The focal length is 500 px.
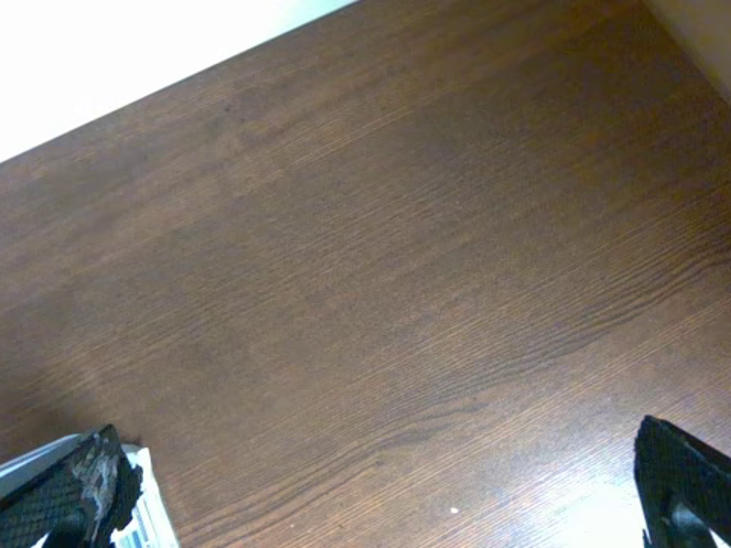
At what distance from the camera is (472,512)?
0.401 metres

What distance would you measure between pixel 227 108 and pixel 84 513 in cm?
47.8

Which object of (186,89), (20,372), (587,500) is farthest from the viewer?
(186,89)

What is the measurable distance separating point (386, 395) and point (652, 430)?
1.149ft

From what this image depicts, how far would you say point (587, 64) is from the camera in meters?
0.512

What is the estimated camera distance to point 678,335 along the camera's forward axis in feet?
1.437

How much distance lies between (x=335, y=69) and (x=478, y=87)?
0.149 meters

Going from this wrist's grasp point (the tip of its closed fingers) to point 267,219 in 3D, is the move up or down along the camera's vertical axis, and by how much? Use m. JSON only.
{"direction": "up", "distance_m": 0.086}

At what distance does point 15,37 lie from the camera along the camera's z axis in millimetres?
392

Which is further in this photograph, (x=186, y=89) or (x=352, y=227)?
(x=186, y=89)

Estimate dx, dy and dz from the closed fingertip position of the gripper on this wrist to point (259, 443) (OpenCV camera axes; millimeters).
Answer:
(-88, 109, 321)

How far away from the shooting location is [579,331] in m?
0.439

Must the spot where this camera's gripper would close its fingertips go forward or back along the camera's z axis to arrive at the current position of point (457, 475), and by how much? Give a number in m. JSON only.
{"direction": "forward", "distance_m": 0.314}

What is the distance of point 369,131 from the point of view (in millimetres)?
492

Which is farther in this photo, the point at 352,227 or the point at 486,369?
the point at 352,227

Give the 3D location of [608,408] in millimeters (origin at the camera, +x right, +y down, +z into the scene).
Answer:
(207, 115, 422)

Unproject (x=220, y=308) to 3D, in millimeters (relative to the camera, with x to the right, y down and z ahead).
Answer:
(-132, 31, 445)

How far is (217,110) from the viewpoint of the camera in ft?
1.637

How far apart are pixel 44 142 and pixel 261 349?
0.312m

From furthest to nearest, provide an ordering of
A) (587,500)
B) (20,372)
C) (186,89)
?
(186,89)
(20,372)
(587,500)

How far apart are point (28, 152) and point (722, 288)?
0.677 m

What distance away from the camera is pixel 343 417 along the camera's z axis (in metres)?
0.421

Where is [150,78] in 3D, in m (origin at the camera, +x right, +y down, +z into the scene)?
(-0.217, -0.197, 0.491)

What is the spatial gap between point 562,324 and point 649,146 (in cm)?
20.5

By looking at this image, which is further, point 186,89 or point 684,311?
point 186,89

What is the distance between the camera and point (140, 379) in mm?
429

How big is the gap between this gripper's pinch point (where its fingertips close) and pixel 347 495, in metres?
0.344
